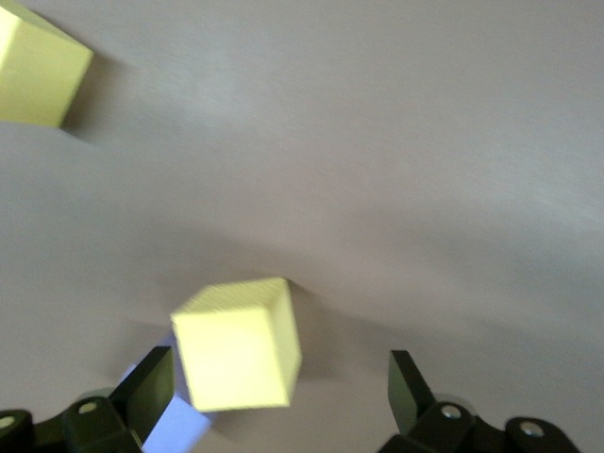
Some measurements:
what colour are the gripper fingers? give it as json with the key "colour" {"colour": "black"}
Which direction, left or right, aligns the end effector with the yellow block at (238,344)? left
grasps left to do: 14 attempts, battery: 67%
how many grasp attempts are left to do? there are 14 attempts left to do.
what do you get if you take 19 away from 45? it's 26
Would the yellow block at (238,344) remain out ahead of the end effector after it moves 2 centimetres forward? Yes
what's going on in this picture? a robot gripper's two black fingers are over a plain grey surface with a few coloured blocks on it.
